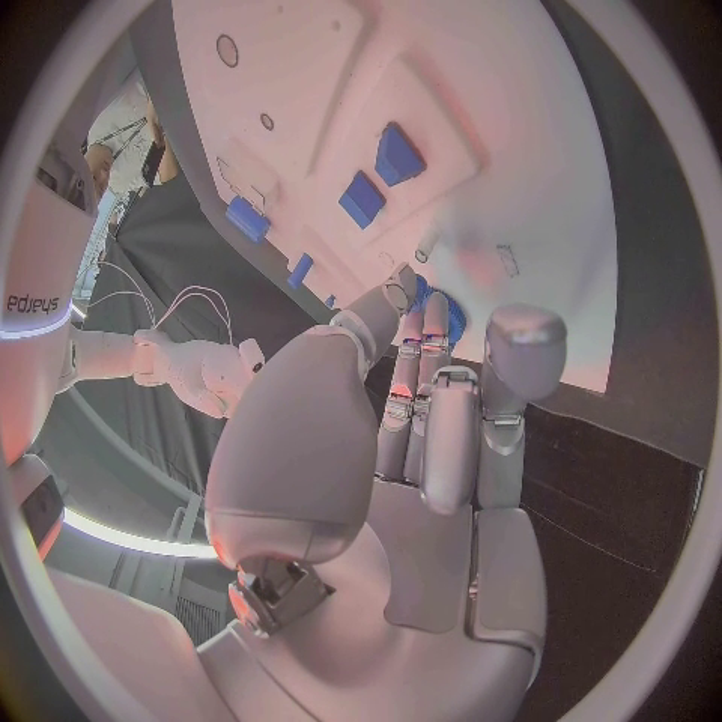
Which is nearer to us in this shot, pixel (253, 208) or pixel (479, 316)?
Pixel (479, 316)

For this photo, is pixel (536, 242) or pixel (448, 209) closer to the camera?
Pixel (536, 242)

State how much farther from the camera pixel (369, 283) is than pixel (354, 158).
Approximately 13.9cm

